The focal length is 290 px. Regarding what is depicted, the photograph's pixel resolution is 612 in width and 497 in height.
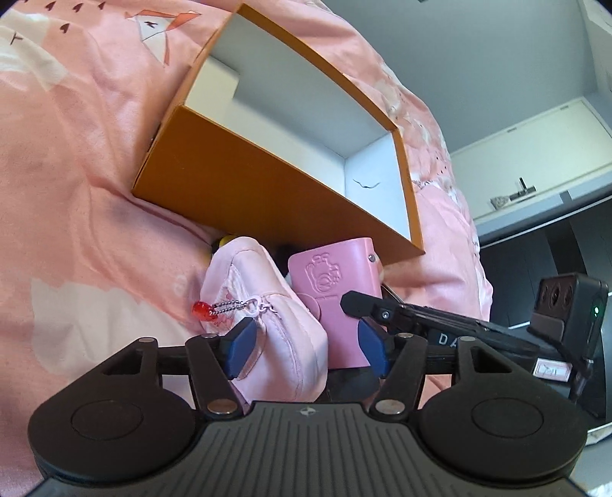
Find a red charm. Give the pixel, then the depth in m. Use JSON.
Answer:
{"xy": [201, 309], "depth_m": 0.184}

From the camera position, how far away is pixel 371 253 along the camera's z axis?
225mm

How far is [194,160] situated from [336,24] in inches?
20.61

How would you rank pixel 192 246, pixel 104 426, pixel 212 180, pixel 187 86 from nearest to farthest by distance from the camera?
pixel 104 426 → pixel 187 86 → pixel 212 180 → pixel 192 246

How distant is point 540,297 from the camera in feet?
0.587

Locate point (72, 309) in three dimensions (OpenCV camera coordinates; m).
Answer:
(-0.127, 0.029, 0.113)

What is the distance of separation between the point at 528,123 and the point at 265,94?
9.295 feet

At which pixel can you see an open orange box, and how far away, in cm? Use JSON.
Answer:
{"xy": [237, 179], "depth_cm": 19.5}

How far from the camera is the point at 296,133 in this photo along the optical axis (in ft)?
1.307

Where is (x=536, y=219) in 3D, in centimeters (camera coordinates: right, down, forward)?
(184.3, -29.3, 173.2)

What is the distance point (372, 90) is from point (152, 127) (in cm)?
48.2

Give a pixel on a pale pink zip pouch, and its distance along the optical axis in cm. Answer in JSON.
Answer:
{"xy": [267, 306], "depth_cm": 15.6}

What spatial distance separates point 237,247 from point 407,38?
86.27 inches

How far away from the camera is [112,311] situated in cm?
14.1

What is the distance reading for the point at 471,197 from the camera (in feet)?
7.158

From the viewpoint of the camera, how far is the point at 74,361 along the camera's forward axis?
9.6 centimetres

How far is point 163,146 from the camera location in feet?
0.519

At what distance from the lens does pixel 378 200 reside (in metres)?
0.392

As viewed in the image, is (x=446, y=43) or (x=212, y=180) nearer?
(x=212, y=180)

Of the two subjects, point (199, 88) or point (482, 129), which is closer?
point (199, 88)

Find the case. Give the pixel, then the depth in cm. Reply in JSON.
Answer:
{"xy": [336, 282], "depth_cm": 22.1}
